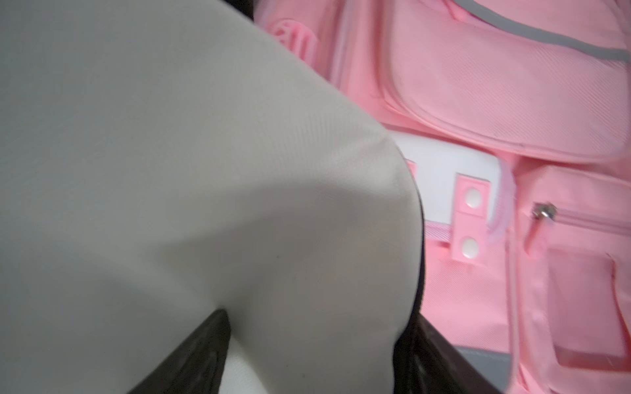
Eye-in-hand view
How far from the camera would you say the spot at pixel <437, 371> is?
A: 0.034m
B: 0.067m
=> B
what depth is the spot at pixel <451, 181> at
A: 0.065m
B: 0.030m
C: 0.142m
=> C
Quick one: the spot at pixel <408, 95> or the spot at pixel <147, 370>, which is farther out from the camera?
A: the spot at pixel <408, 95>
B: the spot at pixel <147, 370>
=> A
